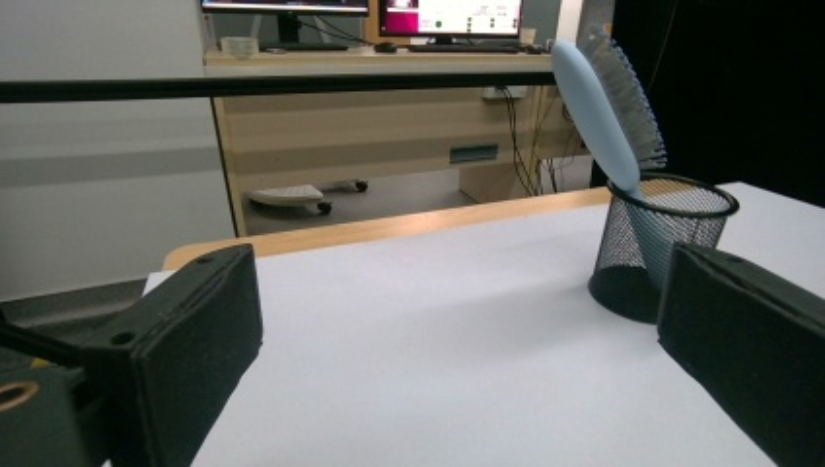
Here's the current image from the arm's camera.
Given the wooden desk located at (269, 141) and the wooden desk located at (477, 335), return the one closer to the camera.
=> The wooden desk located at (477, 335) sits closer.
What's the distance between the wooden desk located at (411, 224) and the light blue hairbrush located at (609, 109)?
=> I get 30.3 cm.
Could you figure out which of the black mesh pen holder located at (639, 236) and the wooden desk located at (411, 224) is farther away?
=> I think the wooden desk.
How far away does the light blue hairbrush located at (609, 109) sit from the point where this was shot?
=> Roughly 27.0 cm from the viewpoint.
